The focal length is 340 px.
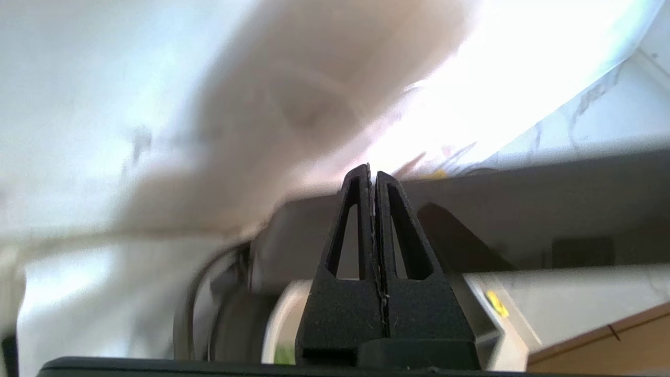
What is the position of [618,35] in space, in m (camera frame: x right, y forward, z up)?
(0.555, 0.658, 0.307)

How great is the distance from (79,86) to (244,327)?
202 mm

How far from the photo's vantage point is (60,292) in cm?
33.2

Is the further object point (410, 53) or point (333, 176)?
point (333, 176)

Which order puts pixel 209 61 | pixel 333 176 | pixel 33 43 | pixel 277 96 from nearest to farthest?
pixel 33 43 < pixel 209 61 < pixel 277 96 < pixel 333 176

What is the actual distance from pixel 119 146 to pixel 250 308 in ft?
0.553

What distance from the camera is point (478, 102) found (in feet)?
1.975

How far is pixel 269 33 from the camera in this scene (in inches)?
9.99

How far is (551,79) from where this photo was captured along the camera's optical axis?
0.696 meters

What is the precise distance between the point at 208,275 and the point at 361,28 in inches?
10.06

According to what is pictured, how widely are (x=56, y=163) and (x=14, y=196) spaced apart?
0.045 meters

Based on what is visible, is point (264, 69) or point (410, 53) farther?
point (410, 53)

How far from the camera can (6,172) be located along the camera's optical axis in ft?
0.780

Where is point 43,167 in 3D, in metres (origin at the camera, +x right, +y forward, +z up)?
(-0.217, 0.249, 0.018)

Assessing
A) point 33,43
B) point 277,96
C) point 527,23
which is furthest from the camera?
point 527,23

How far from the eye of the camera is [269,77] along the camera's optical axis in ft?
0.959

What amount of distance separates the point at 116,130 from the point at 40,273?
190 mm

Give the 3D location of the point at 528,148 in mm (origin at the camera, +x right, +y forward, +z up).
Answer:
(561, 978, 127)

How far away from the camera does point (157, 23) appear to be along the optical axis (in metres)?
0.208

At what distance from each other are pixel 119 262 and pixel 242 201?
0.513ft

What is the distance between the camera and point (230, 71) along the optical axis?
0.873ft

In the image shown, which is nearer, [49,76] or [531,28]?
[49,76]

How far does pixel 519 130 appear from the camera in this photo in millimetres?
944
